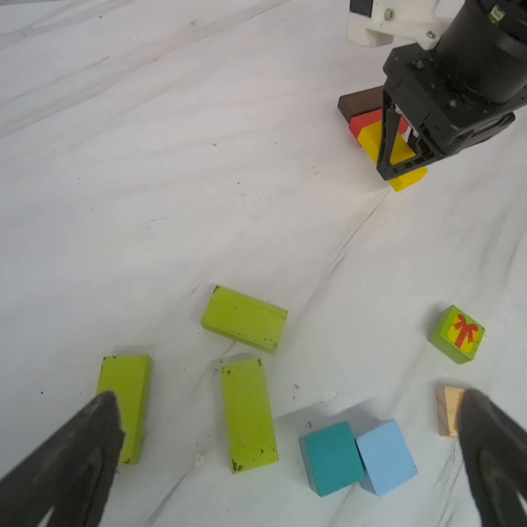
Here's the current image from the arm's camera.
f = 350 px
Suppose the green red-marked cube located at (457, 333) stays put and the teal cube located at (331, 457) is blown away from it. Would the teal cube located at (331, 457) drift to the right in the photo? no
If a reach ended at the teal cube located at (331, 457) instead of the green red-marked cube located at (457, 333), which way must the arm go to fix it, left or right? right
